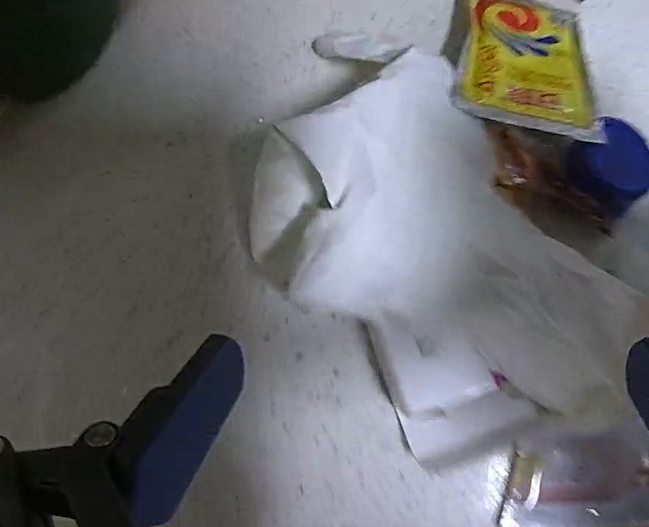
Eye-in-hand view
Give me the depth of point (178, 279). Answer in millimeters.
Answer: 176 mm.
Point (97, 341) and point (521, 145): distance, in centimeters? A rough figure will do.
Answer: 20 cm.
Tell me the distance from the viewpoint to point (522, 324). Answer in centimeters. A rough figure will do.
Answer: 16 cm.
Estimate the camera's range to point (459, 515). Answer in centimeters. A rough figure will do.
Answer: 16 cm.
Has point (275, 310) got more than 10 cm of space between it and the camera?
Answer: Yes.
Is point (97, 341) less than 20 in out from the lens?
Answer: Yes.
